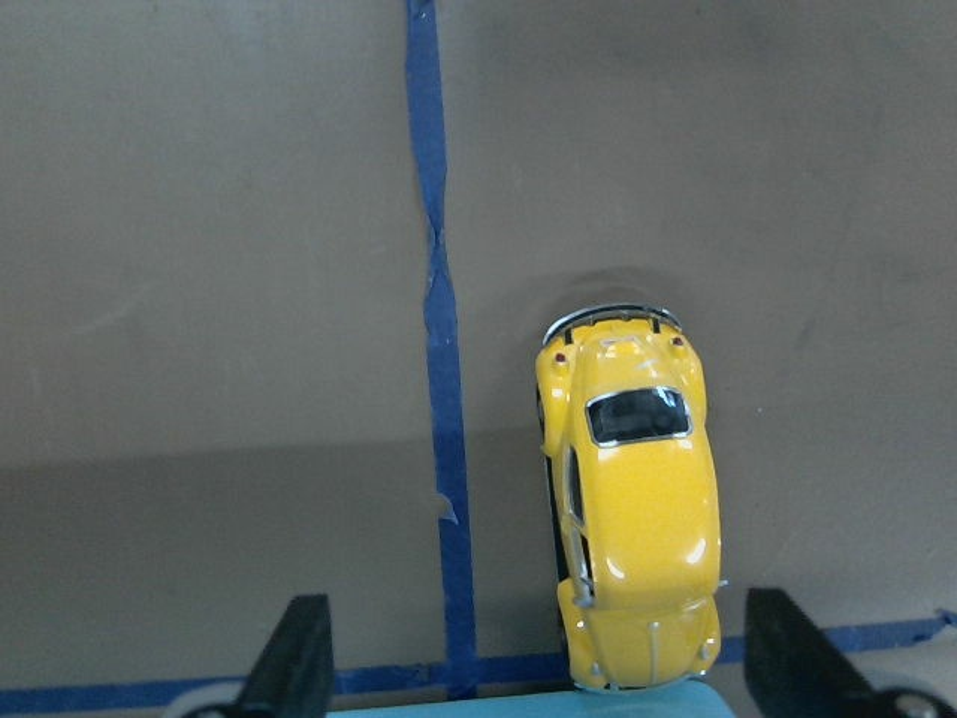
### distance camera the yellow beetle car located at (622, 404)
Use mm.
186 millimeters

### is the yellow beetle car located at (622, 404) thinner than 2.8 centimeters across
No

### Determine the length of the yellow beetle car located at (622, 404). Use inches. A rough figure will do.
4 inches

